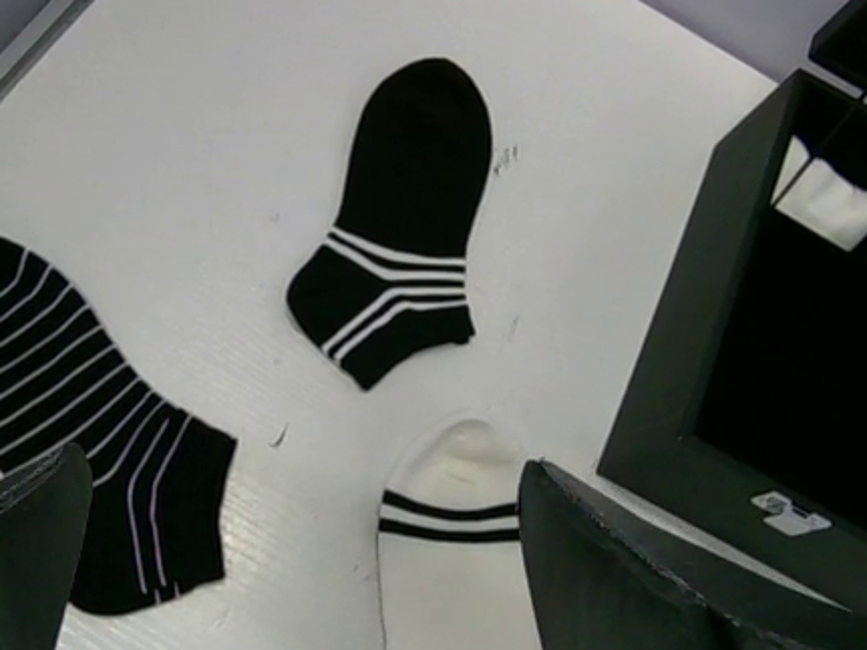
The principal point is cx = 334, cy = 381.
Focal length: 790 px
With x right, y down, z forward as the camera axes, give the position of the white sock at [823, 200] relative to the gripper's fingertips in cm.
(28.5, -12.1, 29.5)
